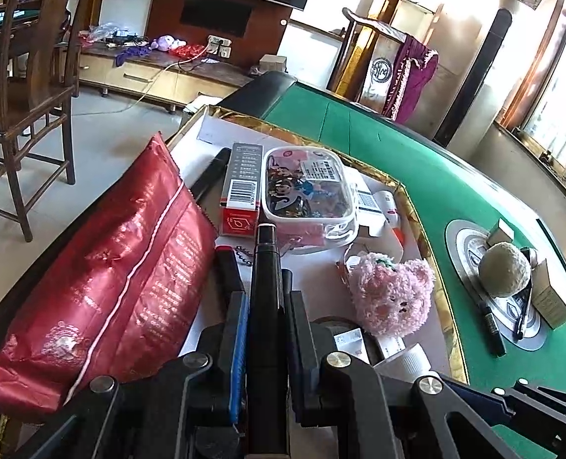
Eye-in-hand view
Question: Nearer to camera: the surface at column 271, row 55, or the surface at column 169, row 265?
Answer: The surface at column 169, row 265.

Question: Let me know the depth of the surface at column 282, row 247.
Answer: ~8.1 in.

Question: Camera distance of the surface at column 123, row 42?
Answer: ~67.1 in.

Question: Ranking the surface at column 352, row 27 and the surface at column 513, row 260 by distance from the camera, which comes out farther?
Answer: The surface at column 352, row 27.

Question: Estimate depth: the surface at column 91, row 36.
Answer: ~62.3 in.

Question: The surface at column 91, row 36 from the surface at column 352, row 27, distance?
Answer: ~75.5 in.

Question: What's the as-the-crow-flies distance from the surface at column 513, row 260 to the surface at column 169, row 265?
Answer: ~13.1 in.

